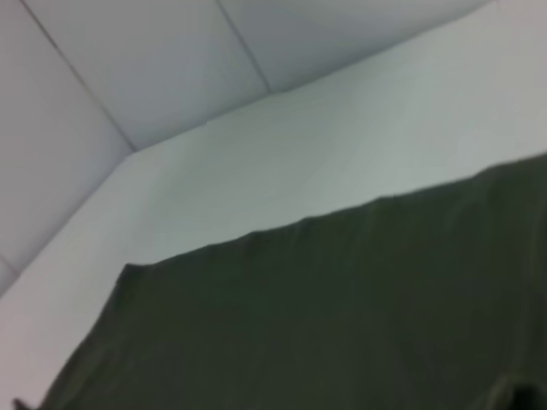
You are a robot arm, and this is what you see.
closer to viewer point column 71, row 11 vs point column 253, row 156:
point column 253, row 156
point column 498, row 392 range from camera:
30.5cm
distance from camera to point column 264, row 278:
56.4cm
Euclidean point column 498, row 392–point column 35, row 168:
94.8cm
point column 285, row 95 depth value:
99.3cm
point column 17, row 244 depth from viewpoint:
101.5cm
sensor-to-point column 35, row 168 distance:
106.5cm
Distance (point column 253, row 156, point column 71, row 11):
48.0cm
